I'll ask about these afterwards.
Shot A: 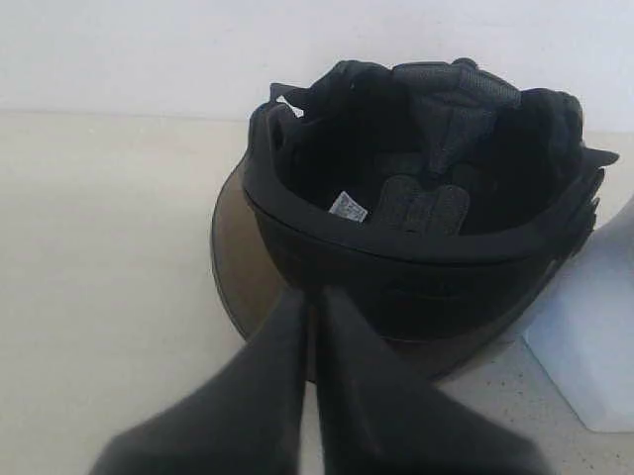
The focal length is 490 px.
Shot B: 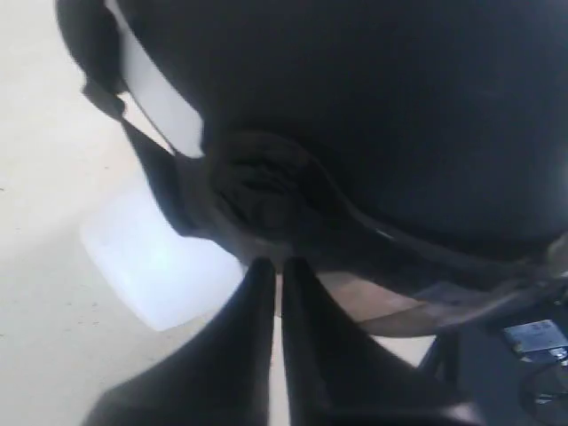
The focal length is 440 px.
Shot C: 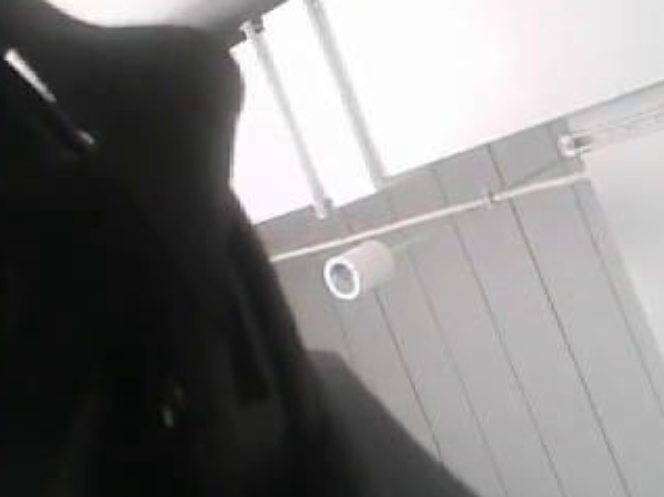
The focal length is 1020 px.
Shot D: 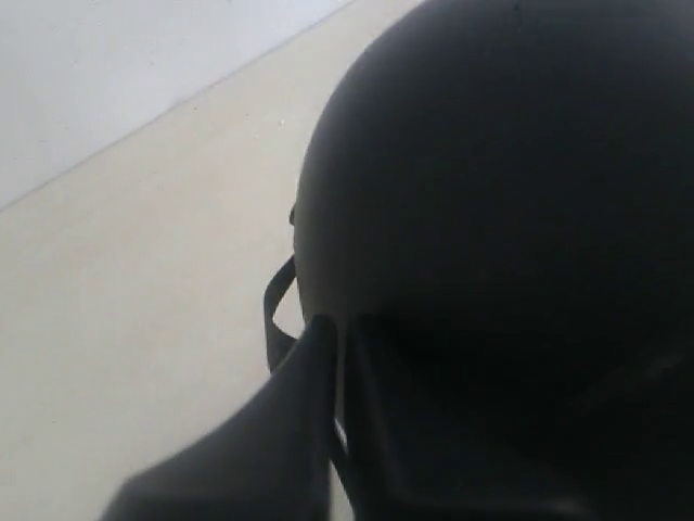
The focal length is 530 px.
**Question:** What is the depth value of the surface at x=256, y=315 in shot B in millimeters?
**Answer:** Roughly 85 mm.

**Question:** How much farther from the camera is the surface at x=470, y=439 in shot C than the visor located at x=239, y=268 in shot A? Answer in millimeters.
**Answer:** 5044 mm.

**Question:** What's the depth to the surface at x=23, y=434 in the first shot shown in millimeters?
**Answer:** Roughly 280 mm.

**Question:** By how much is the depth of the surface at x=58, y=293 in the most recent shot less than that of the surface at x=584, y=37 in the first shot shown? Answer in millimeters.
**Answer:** 186 mm.

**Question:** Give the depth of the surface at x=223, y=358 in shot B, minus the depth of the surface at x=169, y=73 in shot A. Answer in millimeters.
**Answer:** -569 mm.

